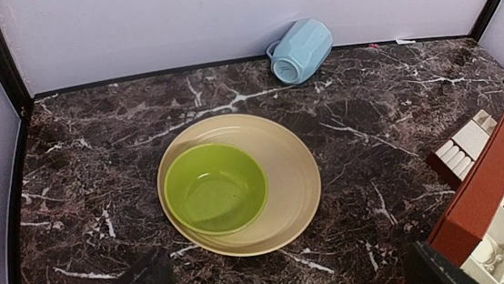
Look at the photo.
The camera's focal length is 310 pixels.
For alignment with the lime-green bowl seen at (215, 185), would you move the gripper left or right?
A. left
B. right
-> A
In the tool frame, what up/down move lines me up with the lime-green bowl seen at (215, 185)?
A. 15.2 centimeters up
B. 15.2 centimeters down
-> B
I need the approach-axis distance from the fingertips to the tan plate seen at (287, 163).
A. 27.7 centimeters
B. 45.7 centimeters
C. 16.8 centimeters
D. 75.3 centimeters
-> A
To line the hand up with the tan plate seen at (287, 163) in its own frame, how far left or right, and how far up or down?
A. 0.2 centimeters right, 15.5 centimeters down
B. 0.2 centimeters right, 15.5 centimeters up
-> A
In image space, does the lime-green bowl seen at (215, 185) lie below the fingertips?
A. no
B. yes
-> A
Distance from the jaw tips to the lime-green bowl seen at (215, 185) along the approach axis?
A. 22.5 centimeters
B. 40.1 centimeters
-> A
